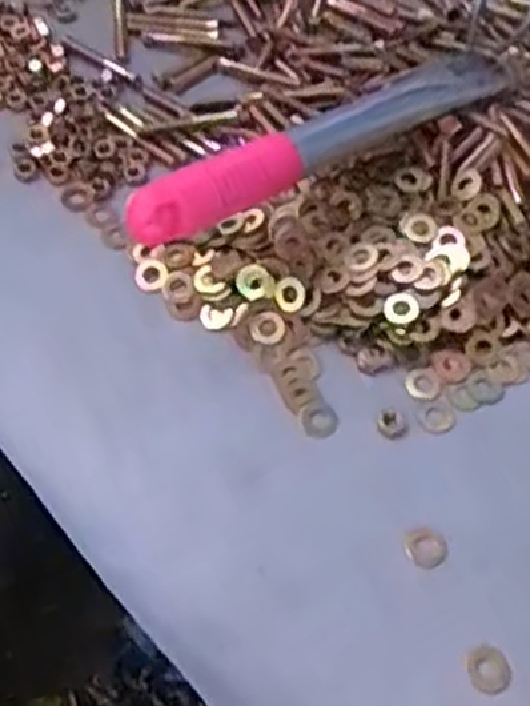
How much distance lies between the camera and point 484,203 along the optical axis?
1.647 ft

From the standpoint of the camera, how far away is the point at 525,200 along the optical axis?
1.691ft

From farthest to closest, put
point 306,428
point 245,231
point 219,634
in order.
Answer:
point 245,231, point 306,428, point 219,634

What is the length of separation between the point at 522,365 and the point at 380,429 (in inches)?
3.19

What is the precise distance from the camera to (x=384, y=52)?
0.57 m

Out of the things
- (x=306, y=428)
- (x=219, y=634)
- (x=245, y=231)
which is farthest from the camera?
(x=245, y=231)

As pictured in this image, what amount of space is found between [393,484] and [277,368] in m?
0.08

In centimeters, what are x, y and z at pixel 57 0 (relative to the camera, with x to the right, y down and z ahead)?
(-13.8, -23.5, 62.0)

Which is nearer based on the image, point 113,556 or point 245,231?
point 113,556

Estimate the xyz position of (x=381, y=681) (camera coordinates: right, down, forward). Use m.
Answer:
(0.045, 0.127, 0.383)

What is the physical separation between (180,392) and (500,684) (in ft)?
0.60

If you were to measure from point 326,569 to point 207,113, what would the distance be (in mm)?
272

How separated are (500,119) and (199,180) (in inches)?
8.06

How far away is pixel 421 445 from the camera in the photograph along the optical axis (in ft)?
1.46

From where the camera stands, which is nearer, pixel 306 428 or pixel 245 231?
pixel 306 428

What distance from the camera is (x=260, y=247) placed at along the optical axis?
0.49 metres

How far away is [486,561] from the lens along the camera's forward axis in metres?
0.41

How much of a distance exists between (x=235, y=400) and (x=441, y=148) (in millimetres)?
183

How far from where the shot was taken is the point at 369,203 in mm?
497

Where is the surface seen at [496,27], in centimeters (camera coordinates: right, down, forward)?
(15.1, -21.2, 60.8)

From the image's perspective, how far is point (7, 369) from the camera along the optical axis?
1.595 ft

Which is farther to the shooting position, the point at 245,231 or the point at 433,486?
the point at 245,231

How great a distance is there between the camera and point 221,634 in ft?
1.34
